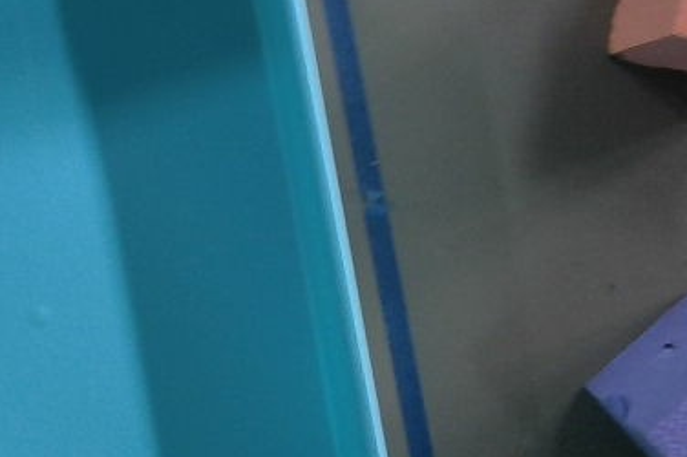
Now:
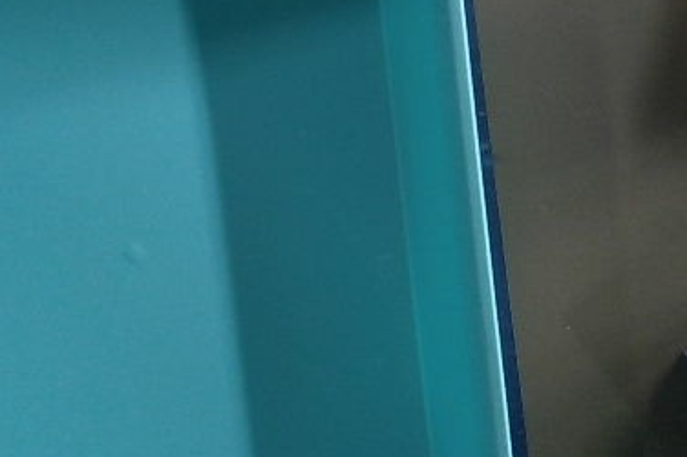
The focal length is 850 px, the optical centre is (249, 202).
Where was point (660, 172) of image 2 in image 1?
[549, 211]
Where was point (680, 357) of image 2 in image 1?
[580, 391]
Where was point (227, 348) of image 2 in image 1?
[136, 405]
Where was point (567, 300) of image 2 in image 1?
[467, 340]
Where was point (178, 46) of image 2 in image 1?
[71, 110]
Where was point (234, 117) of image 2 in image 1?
[131, 177]
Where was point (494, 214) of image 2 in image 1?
[391, 260]
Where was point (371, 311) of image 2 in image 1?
[277, 361]
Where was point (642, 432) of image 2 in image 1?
out of view
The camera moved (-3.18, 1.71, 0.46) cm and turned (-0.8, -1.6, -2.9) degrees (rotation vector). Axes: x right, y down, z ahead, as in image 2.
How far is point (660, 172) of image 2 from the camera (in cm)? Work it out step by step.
Match in image 1: (549, 211)
Lens distortion: small
Without the rotation = (549, 211) rotated by (0.8, 1.6, 2.9) degrees = (575, 215)
Shift in x = 575 - 660 = -85 px
Pixels from centre = 575 - 249 = 326 px
Depth = (focal length * move right - pixels from centre * move ahead) / shift = (850 * (-3.18) - 326 * 0.46) / (-85) = (-2703 - 149.96) / (-85) = -2852.96 / (-85) = 33.6 cm
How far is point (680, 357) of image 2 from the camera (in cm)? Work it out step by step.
Match in image 1: (580, 391)
Lens distortion: small
Without the rotation = (580, 391) rotated by (0.8, 1.6, 2.9) degrees = (597, 398)
Shift in x = 597 - 680 = -83 px
Pixels from centre = 597 - 249 = 348 px
Depth = (focal length * move right - pixels from centre * move ahead) / shift = (850 * (-3.18) - 348 * 0.46) / (-83) = (-2703 - 160.08) / (-83) = -2863.08 / (-83) = 34.5 cm
